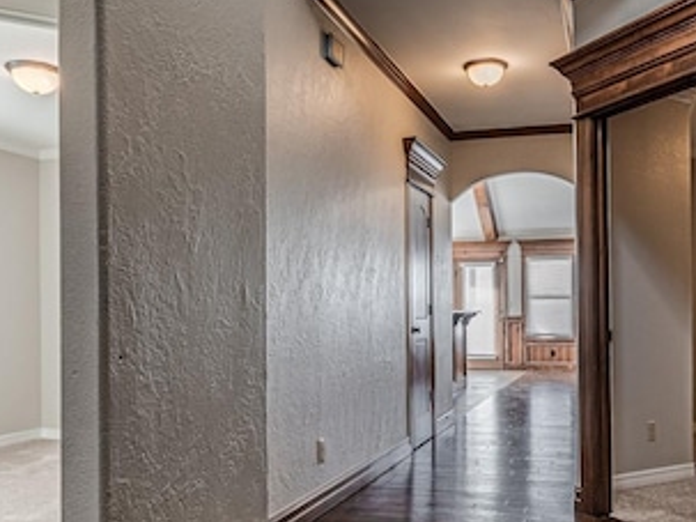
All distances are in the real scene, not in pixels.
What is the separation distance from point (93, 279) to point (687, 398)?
364 cm

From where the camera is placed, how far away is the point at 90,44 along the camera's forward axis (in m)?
1.38

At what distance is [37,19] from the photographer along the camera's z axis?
2468mm

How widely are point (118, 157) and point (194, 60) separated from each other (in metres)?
0.38

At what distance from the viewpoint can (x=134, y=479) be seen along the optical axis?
4.52 feet

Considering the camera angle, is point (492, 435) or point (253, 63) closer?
point (253, 63)

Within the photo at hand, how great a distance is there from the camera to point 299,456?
3250mm

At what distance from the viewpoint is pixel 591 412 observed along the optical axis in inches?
132

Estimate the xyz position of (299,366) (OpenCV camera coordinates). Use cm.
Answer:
(-22, 51, 328)

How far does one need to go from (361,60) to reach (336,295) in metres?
1.47

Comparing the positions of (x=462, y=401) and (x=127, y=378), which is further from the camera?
(x=462, y=401)

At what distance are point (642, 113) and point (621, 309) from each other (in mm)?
1183

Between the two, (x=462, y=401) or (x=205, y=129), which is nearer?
(x=205, y=129)

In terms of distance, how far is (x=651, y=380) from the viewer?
12.3 ft

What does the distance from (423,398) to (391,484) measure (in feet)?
4.50

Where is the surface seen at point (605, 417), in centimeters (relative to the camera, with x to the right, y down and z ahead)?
(132, 80, 335)

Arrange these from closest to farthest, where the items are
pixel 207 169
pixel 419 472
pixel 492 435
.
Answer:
pixel 207 169 → pixel 419 472 → pixel 492 435

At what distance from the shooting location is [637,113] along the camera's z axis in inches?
157

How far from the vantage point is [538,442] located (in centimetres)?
527

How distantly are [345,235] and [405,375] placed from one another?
1.43 m

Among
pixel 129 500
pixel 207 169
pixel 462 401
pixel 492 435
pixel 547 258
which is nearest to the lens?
pixel 129 500

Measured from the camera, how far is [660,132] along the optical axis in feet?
13.2

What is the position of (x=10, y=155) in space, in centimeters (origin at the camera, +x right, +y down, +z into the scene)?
(-277, -84, 621)
